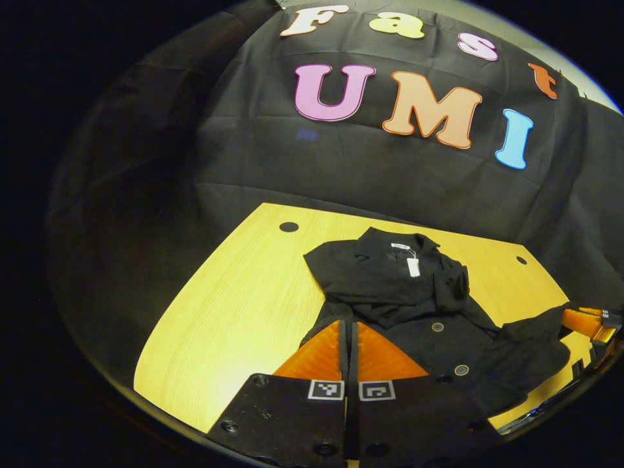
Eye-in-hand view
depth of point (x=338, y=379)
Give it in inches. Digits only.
2.8

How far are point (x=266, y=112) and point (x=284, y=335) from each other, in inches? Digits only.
31.9

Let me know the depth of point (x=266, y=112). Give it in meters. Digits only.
0.656

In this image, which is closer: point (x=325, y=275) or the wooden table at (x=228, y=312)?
wooden table at (x=228, y=312)

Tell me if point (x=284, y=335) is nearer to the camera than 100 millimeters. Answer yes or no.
no

